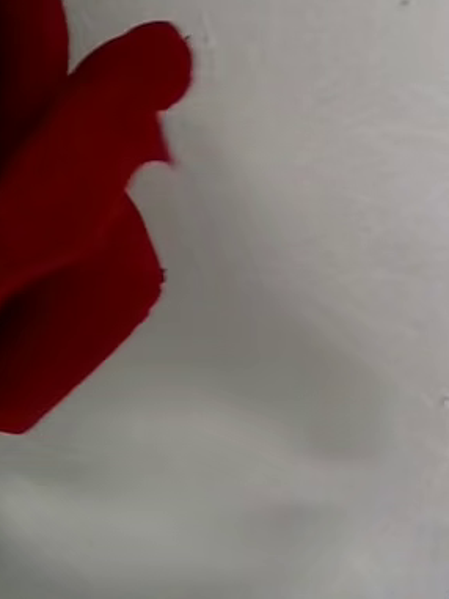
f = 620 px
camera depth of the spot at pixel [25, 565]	5.1 in
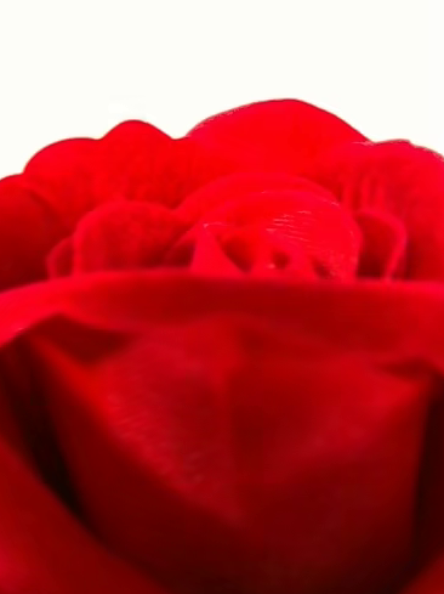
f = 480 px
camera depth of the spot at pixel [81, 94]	7.9 in
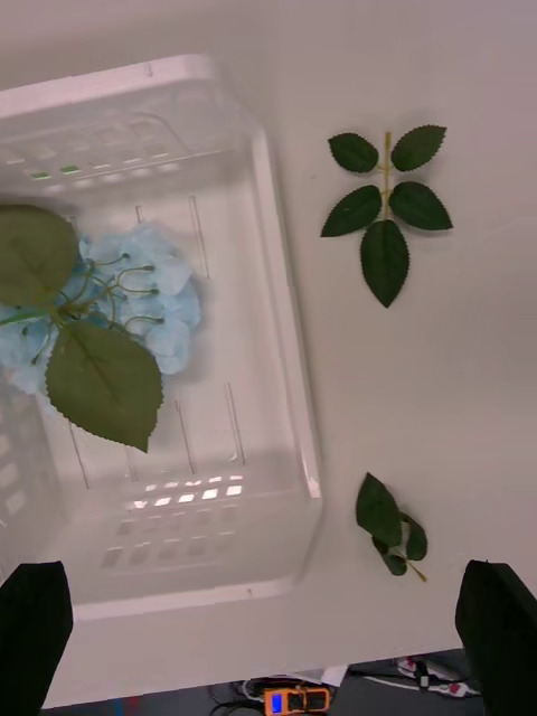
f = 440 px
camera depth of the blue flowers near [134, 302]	13.7 in
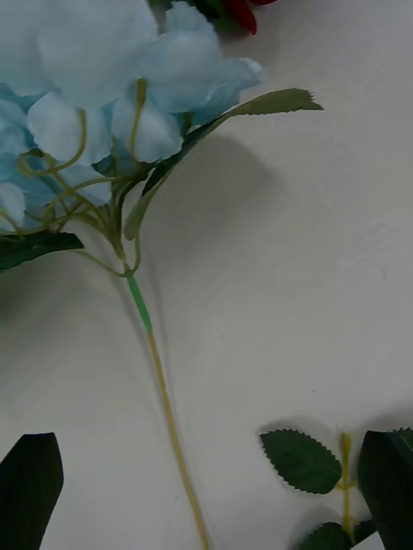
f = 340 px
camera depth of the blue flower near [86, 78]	4.5 in
